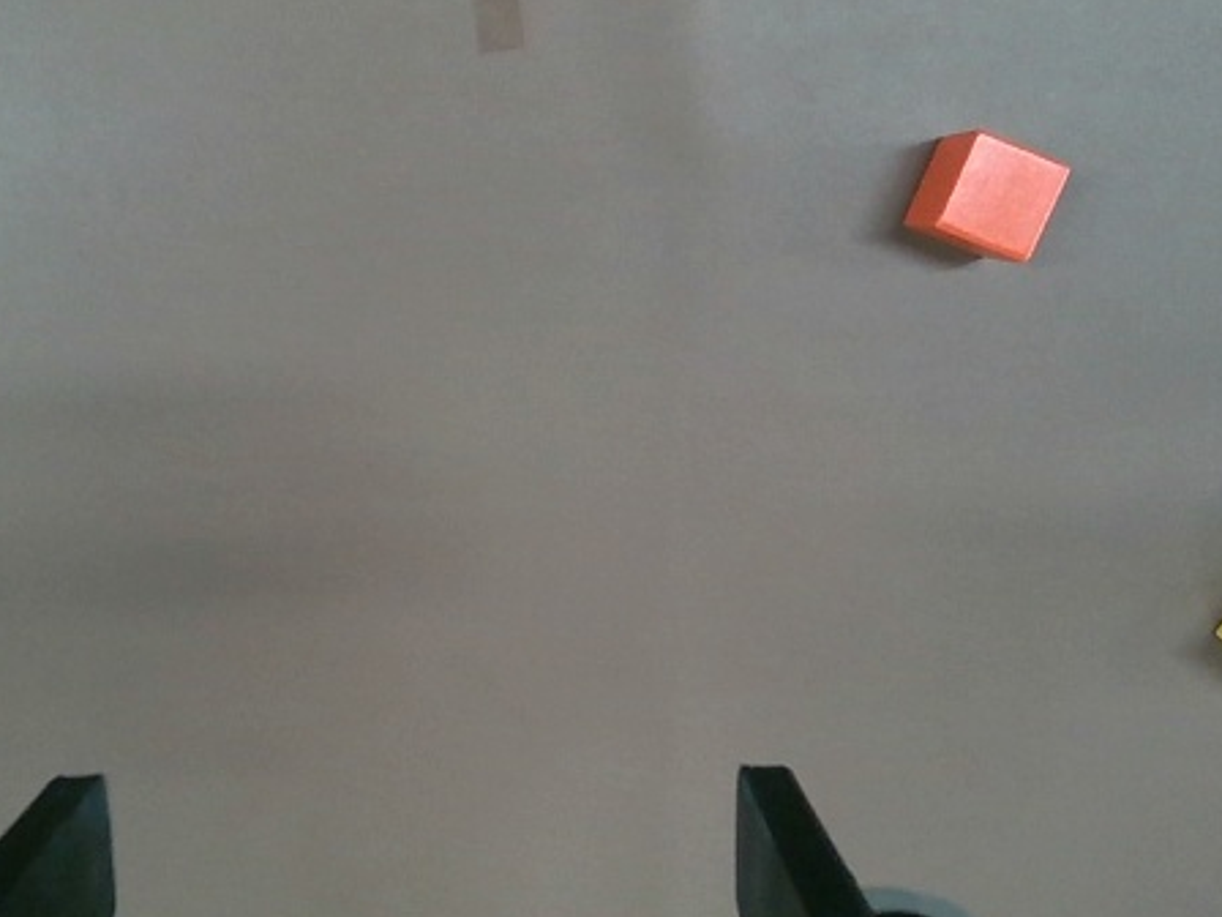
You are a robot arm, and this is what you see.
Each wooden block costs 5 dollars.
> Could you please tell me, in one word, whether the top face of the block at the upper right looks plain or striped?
Plain
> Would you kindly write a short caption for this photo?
Orange block on a grey surface
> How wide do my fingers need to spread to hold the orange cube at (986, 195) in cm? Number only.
6.2
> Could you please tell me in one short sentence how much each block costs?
Each block costs 5 dollars.
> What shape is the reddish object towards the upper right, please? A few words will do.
A cube-like block
